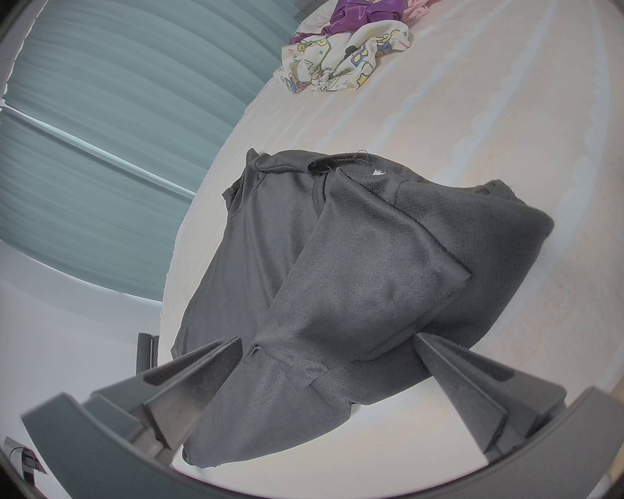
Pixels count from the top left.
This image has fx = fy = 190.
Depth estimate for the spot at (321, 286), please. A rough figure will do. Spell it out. fourteen centimetres
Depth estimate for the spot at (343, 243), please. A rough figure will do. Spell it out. thirteen centimetres
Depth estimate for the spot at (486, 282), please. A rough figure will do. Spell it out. seven centimetres
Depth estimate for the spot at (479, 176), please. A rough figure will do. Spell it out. nine centimetres
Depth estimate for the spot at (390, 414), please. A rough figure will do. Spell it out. eight centimetres
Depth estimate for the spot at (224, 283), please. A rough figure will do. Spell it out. twenty-nine centimetres
